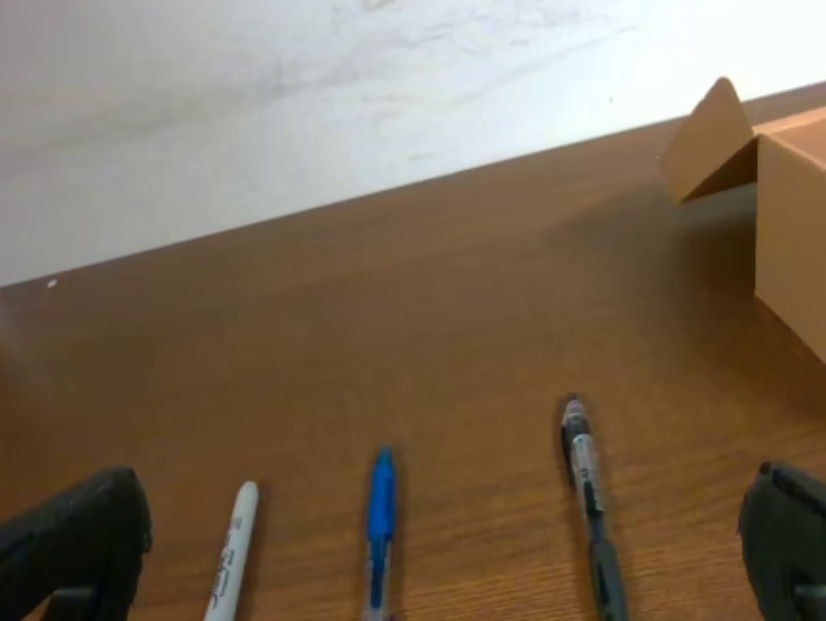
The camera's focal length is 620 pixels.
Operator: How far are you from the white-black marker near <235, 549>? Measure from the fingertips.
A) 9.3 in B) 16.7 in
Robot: A)
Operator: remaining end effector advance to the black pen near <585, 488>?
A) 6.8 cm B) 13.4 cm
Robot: B)
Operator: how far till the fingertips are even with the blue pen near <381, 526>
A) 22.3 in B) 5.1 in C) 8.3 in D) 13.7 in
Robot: B)
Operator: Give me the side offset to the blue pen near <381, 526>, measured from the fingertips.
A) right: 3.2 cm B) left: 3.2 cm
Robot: B)
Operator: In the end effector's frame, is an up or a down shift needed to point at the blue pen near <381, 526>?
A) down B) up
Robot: A)
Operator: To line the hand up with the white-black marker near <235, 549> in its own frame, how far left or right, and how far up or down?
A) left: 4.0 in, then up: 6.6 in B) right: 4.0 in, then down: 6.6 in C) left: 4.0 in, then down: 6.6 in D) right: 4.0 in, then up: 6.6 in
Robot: C)
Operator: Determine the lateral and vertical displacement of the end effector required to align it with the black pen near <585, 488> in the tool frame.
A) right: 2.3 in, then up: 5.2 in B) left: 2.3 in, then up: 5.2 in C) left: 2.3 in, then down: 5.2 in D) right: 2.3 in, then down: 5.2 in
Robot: D)
